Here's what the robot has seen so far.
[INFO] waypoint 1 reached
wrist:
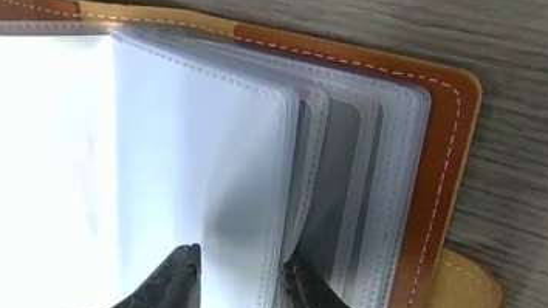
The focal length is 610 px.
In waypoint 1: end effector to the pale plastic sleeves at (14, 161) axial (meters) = 0.029
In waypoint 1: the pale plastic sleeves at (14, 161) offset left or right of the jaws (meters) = left: 0.060
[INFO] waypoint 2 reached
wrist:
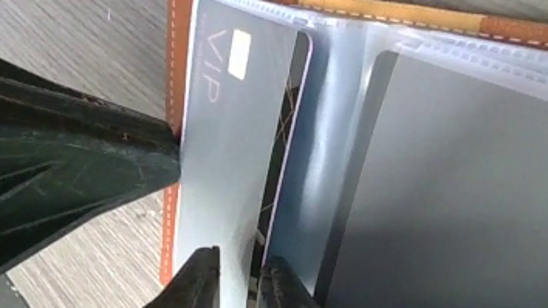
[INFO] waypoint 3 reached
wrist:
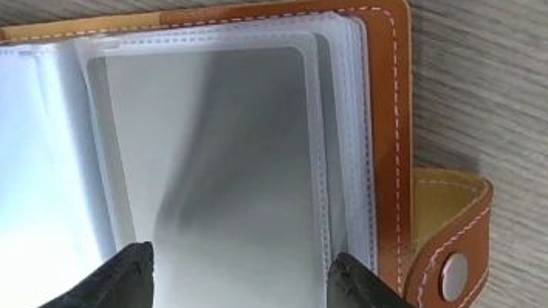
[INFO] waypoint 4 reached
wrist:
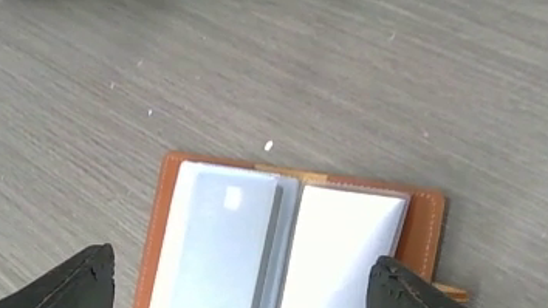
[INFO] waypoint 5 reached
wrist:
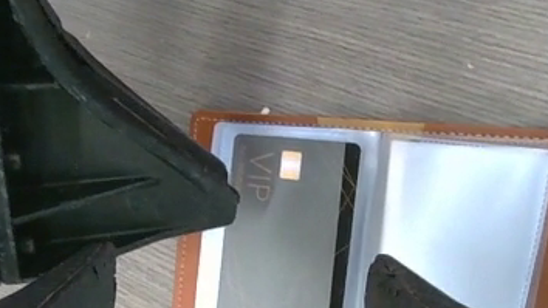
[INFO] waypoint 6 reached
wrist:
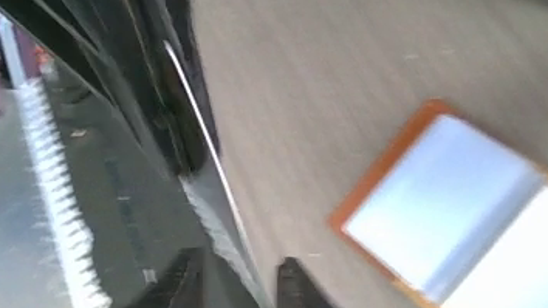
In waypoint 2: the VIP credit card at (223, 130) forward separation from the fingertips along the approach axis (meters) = 0.033
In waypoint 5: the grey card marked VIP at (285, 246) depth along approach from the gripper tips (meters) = 0.053
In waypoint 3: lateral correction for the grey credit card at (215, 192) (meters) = left: 0.005
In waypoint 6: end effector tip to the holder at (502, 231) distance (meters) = 0.232
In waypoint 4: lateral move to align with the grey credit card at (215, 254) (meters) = left: 0.015
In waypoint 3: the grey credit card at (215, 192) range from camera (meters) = 0.151
